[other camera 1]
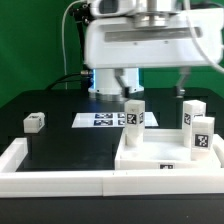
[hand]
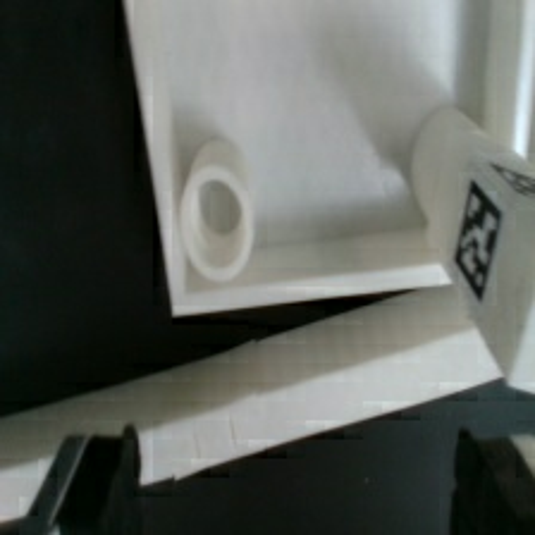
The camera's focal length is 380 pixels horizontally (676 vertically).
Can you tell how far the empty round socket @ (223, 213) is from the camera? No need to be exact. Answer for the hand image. around 195 millimeters
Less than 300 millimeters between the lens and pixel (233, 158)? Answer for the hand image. yes
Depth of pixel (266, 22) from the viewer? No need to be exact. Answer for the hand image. around 176 millimeters
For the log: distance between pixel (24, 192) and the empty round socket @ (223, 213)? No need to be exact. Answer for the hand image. around 103 millimeters
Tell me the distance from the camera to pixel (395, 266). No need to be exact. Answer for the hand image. around 188 millimeters
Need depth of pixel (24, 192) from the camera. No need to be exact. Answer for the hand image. around 196 millimeters
